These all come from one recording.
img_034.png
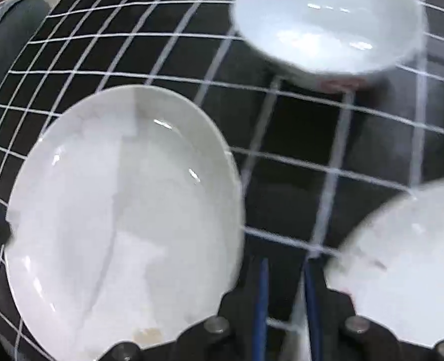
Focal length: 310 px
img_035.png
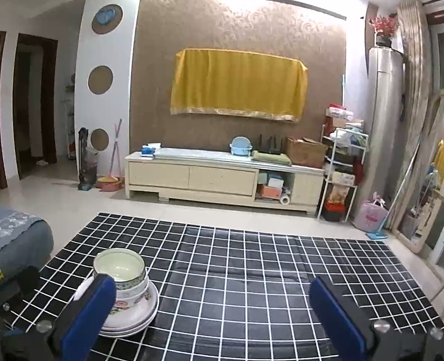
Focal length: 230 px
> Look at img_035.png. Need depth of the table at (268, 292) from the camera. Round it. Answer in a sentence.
Its depth is about 53 cm.
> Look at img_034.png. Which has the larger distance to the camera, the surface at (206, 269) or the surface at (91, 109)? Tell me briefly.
The surface at (91, 109), I'd say.
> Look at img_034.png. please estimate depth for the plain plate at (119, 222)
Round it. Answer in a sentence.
Its depth is about 19 cm.
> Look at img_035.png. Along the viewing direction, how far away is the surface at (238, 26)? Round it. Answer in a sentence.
The surface at (238, 26) sits about 192 cm away.
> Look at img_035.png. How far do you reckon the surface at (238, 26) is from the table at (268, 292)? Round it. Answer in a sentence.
They're about 228 cm apart.
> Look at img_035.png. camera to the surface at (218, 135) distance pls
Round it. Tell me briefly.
About 224 cm.
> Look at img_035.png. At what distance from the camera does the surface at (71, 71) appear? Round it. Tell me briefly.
Somewhere near 282 cm.
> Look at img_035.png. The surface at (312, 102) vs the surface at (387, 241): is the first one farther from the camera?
Yes.
